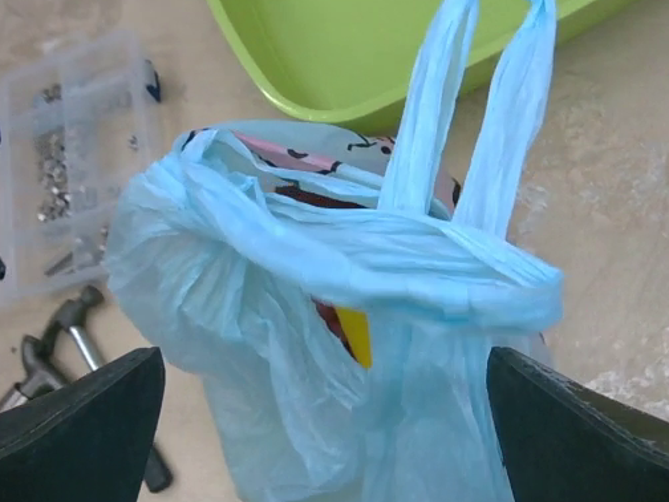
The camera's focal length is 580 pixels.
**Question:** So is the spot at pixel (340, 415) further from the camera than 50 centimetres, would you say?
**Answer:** No

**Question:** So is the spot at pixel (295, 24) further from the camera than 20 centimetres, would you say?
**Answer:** Yes

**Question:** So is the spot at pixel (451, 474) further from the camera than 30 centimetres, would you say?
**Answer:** No

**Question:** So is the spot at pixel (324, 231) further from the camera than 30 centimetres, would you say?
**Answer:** No

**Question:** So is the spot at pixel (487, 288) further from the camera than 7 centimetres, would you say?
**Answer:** Yes

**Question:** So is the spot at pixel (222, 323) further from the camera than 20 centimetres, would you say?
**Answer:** Yes

